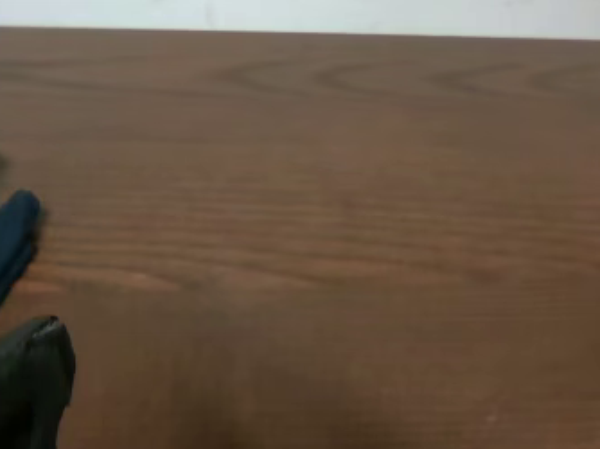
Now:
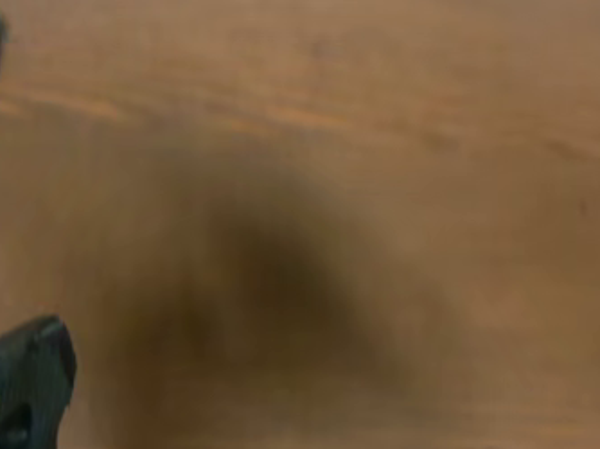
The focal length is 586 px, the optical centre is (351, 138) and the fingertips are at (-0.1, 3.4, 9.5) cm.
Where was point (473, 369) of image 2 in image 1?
out of view
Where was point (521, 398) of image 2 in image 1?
out of view
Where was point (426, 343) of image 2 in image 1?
out of view
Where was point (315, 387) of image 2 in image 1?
out of view
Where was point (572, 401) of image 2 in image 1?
out of view
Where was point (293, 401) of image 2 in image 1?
out of view
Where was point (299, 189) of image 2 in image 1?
[345, 335]
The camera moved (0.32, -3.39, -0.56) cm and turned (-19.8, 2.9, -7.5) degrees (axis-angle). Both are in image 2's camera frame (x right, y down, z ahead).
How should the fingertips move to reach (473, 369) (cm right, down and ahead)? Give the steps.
In image 1: out of view, so can't triangulate
Depth by eye ≈ 27.3 cm
Right of the camera = (x - centre x) · depth / focal length = (473 - 351) · 27.3 / 586 = 5.7 cm
Down from the camera = (y - centre y) · depth / focal length = (369 - 138) · 27.3 / 586 = 10.8 cm
From the fingertips = (right, down, depth) - fingertips = (5.7, 10.8, 27.3) - (-0.1, 3.4, 9.5) = (5.8, 7.4, 17.8) cm
If I closed now, would that point be between the fingertips? no
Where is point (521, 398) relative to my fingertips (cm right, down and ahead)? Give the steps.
In image 1: out of view, so can't triangulate
Depth by eye ≈ 27.0 cm
Right of the camera = (x - centre x) · depth / focal length = (521 - 351) · 27.0 / 586 = 7.8 cm
Down from the camera = (y - centre y) · depth / focal length = (398 - 138) · 27.0 / 586 = 12.0 cm
From the fingertips = (right, down, depth) - fingertips = (7.8, 12.0, 27.0) - (-0.1, 3.4, 9.5) = (7.9, 8.6, 17.5) cm
If I closed now, would that point be between the fingertips? no
